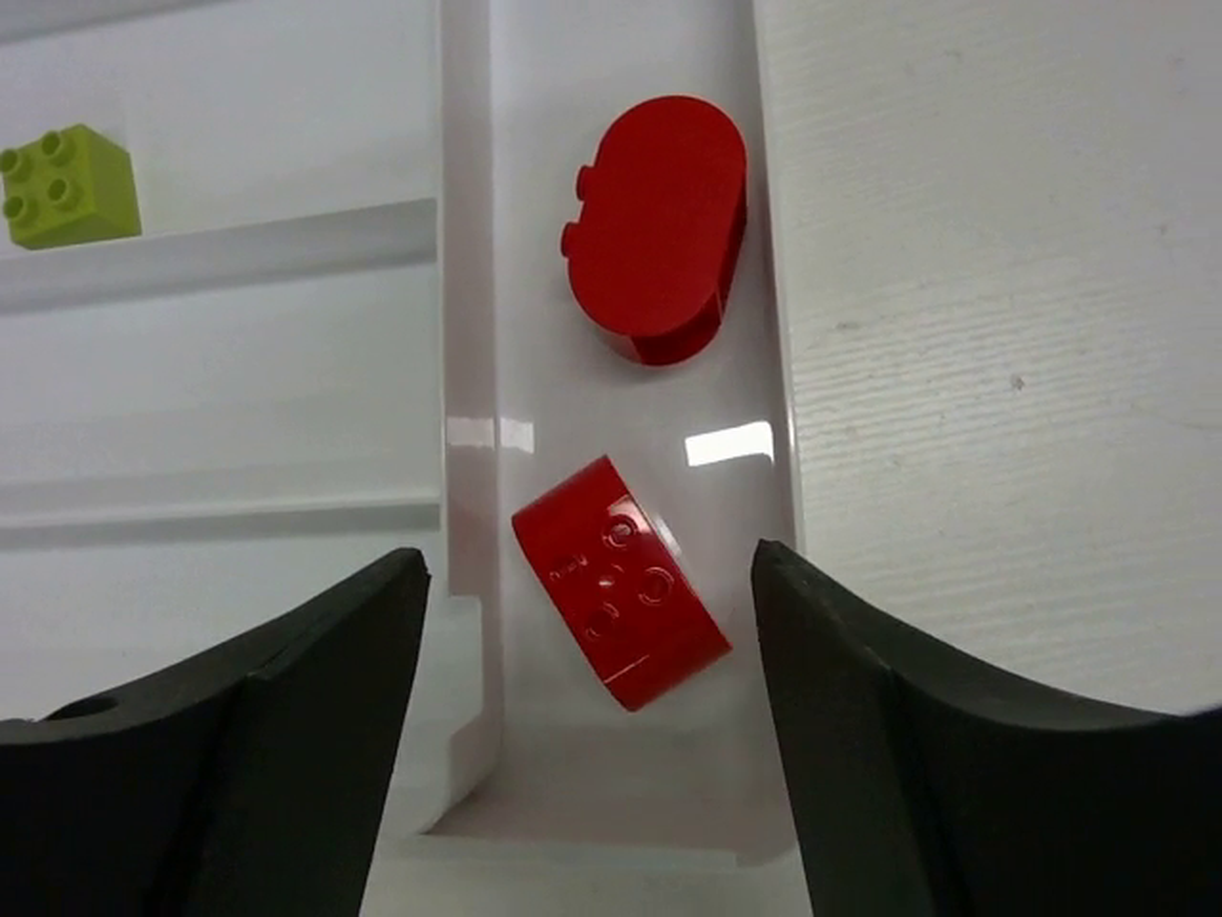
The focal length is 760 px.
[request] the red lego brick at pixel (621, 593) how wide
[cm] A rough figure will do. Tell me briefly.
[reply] My estimate is 3 cm.
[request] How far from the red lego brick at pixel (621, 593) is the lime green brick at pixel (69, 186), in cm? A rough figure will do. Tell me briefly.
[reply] They're about 21 cm apart.
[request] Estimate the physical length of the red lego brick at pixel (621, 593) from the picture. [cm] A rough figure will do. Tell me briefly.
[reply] Estimated 6 cm.
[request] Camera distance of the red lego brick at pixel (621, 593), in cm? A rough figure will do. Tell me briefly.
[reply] I'd say 19 cm.
